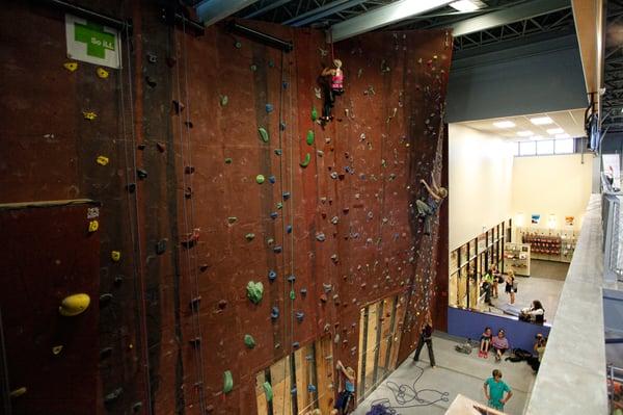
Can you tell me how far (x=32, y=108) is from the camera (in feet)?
7.82

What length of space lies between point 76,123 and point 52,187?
0.48 m

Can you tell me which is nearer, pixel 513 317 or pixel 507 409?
pixel 507 409

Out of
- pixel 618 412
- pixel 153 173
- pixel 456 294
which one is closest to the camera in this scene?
pixel 618 412

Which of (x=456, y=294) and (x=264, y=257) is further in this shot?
(x=456, y=294)

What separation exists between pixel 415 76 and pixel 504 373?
5.72 meters

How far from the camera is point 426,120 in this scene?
260 inches

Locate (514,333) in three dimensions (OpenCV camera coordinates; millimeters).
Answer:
(4311, 2668, 7852)

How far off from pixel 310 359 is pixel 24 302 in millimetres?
3708

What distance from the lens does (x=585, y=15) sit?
2.43m

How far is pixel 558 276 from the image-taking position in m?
13.6

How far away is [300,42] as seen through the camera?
4.41m

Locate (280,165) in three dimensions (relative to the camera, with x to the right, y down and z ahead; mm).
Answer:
(-349, -473, 4215)

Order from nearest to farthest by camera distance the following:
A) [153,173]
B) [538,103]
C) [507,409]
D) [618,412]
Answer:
1. [618,412]
2. [153,173]
3. [507,409]
4. [538,103]

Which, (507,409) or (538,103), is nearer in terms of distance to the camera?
(507,409)

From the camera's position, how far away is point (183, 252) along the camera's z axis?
328 cm

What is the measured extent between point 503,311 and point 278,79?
945 centimetres

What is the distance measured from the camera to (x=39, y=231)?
81.0 inches

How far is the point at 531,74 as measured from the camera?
25.0ft

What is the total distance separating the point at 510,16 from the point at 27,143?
660 centimetres

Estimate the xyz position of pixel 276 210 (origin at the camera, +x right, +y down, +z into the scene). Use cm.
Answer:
(-39, 4, 417)

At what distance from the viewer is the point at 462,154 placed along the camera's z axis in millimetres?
9148

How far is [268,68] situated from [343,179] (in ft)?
6.03
